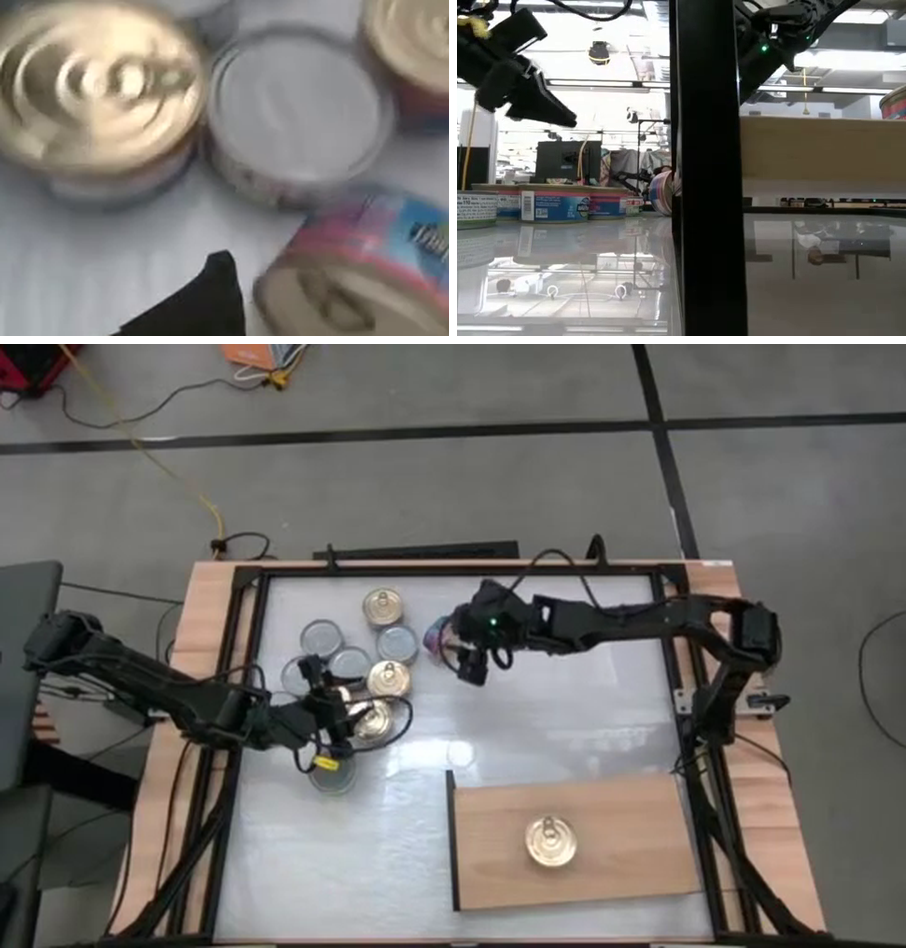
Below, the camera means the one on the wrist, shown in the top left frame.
measured depth of pixel 412,251 (centimetres)	16
depth at the tipped can seen at 385,295 (centimetres)	16
farther of pixel 195,219 and pixel 272,297	pixel 195,219
foreground pick, pixel 427,263 vs pixel 66,234	pixel 427,263
depth reading for pixel 159,36 (centimetres)	24
